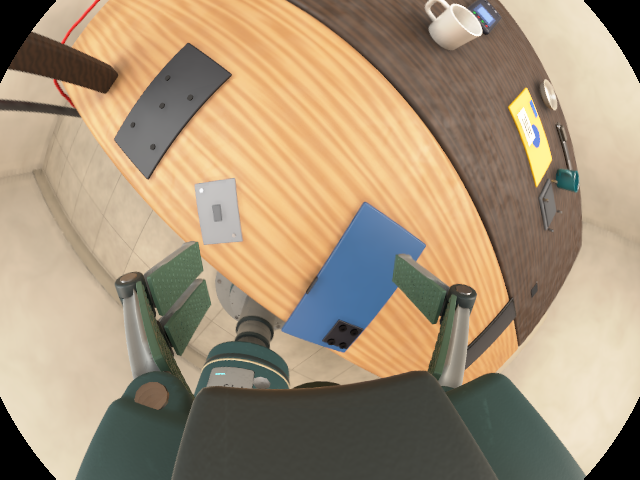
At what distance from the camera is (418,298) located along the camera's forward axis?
5.56 inches

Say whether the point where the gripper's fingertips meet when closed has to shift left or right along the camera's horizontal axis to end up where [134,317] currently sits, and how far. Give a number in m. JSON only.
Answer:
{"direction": "left", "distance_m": 0.065}

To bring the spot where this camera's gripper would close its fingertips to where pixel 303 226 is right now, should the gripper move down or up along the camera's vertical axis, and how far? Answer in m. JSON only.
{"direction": "up", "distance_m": 0.048}

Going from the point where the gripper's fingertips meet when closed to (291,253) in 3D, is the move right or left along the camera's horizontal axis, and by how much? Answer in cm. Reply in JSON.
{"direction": "left", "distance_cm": 2.9}

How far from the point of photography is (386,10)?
22.2cm

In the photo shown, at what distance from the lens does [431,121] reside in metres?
0.301

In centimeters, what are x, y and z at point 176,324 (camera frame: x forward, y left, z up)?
(11.1, 9.4, -5.5)

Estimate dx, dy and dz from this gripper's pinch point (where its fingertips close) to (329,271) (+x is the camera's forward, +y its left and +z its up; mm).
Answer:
(177, -32, -24)

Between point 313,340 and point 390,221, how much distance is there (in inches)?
10.51

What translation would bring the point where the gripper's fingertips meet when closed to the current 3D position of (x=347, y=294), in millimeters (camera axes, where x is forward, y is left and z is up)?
(194, -65, -69)

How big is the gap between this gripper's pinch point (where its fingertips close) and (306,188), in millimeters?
175

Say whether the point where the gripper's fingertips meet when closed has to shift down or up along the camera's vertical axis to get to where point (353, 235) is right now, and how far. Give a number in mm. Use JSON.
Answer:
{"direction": "up", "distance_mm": 34}

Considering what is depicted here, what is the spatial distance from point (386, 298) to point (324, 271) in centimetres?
13.6

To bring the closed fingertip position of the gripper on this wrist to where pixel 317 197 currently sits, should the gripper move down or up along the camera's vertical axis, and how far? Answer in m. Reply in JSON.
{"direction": "up", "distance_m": 0.091}

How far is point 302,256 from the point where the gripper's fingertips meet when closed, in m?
0.172

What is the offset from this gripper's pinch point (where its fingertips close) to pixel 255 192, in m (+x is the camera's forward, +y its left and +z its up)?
(0.133, 0.080, 0.098)

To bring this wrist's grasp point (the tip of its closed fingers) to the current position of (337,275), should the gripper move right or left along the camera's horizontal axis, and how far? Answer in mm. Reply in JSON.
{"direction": "right", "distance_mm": 46}

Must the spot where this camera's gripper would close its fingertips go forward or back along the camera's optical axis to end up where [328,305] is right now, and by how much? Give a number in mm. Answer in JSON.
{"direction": "forward", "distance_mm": 197}

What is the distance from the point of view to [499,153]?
33.0cm

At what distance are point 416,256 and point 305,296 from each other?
0.211 metres
